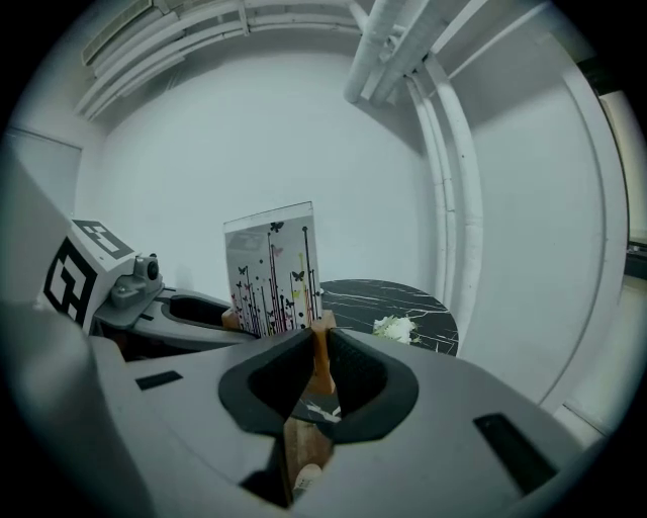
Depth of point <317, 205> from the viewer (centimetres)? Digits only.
88.0
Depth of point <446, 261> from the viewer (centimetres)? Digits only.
66.8
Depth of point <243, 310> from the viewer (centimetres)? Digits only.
12.8
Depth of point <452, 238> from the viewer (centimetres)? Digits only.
61.7
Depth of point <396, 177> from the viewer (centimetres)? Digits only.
89.6
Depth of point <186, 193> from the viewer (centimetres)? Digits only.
77.9
